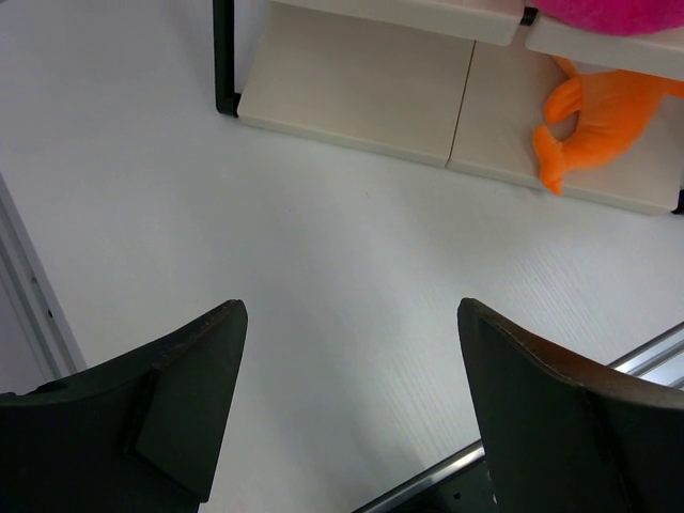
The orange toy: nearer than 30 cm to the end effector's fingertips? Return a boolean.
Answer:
false
